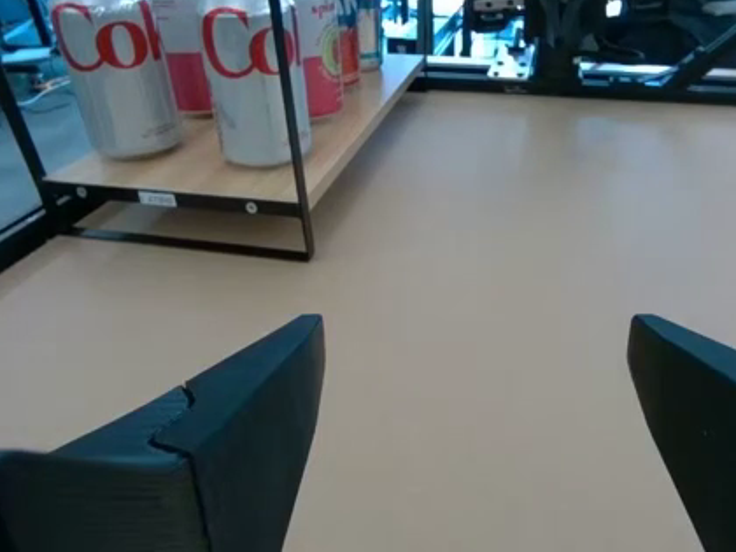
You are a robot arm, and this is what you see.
For the TCP to aim directly at the slim silver can at [102, 20], the required in-plane correction is 222 mm left and 67 mm up.
